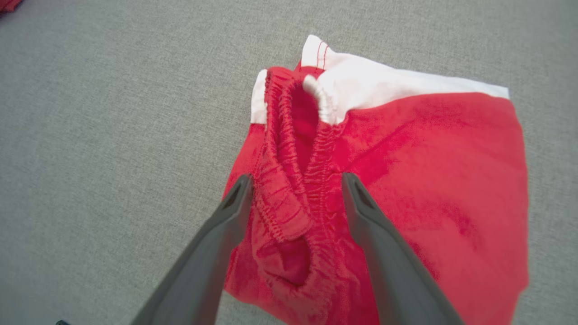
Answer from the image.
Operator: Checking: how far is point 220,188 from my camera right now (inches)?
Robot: 6.1 inches.
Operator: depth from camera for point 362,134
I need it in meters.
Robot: 0.130 meters.
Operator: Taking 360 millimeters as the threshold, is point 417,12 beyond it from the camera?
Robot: No.
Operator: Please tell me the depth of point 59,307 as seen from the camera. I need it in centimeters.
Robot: 16.1 centimeters.
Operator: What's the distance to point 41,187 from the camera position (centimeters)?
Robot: 17.1 centimeters.
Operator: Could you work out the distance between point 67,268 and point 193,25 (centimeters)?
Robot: 22.3 centimeters.
